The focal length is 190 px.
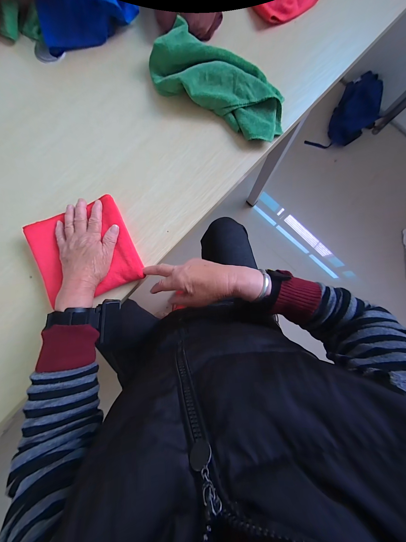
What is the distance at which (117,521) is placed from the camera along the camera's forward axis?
123 millimetres

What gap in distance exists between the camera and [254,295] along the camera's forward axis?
0.279m

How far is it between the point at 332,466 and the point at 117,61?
711 millimetres

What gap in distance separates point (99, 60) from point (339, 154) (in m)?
1.554

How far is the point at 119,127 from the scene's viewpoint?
40.2cm

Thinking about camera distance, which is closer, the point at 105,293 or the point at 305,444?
the point at 305,444

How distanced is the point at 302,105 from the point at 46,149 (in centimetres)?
54.6

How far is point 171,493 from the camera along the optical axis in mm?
124

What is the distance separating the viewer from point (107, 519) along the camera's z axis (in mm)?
126

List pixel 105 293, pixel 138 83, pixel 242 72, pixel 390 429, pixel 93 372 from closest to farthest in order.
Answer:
pixel 390 429 → pixel 93 372 → pixel 105 293 → pixel 242 72 → pixel 138 83

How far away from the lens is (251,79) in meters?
0.378

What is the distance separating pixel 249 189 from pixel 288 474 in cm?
122.9

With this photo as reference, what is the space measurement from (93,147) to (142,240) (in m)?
0.230

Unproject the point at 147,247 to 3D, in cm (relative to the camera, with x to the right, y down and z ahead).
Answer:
(-10.7, -4.5, 36.8)

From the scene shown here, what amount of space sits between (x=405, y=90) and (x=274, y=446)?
2.144 meters

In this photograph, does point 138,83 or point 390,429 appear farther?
point 138,83

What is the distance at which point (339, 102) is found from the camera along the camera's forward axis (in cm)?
135.8

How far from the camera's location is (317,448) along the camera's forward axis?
0.392 feet

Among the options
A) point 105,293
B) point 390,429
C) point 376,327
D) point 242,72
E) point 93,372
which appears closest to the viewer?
point 390,429

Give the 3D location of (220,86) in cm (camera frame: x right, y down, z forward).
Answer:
(3.5, -36.5, 38.3)

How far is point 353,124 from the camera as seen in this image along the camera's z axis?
1.292m

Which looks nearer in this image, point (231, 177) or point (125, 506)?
point (125, 506)

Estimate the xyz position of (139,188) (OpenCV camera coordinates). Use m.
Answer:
(-0.126, -0.166, 0.387)
